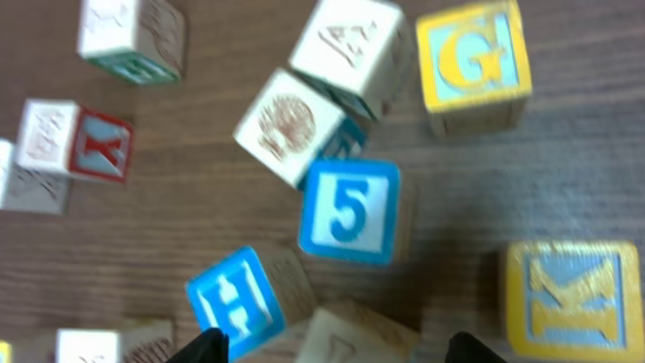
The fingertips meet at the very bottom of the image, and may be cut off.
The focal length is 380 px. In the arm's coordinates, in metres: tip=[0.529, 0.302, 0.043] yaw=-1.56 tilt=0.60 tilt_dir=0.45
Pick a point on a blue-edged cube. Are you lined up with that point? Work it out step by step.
Blue-edged cube: at (357, 218)
Where the gripper would land if lowered straight down: (360, 338)
Offset right in the image ≈ -0.002 m
Offset up in the image ≈ 0.034 m
Image right, in the arm's axes = (cos(yaw), sin(yaw)) = (cos(-1.56), sin(-1.56)) = (0.011, -1.000)
Image up, in the arm's axes = (-sin(yaw), cos(yaw)) = (1.000, 0.011)
Move = offset right × image right + offset up × image up = -0.002 × (0.011, -1.000) + 0.034 × (1.000, 0.011) = (0.034, 0.002) m
Goal = tip + move = (0.529, 0.302) + (0.034, 0.002) = (0.563, 0.304) m
Distance to move = √(0.034² + 0.002²) = 0.034 m
Lined up (within 0.02 m)? 0.034 ≥ 0.02, so no
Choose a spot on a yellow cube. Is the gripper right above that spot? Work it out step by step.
Yellow cube: at (472, 45)
Where the gripper would land if lowered straight down: (360, 338)
Offset right in the image ≈ 0.033 m
Offset up in the image ≈ 0.084 m
Image right, in the arm's axes = (cos(yaw), sin(yaw)) = (cos(-1.56), sin(-1.56)) = (0.011, -1.000)
Image up, in the arm's axes = (-sin(yaw), cos(yaw)) = (1.000, 0.011)
Move = offset right × image right + offset up × image up = 0.033 × (0.011, -1.000) + 0.084 × (1.000, 0.011) = (0.084, -0.032) m
Goal = tip + move = (0.529, 0.302) + (0.084, -0.032) = (0.613, 0.270) m
Distance to move = √(0.084² + (-0.032)²) = 0.090 m
Lined up (within 0.02 m)? 0.090 ≥ 0.02, so no
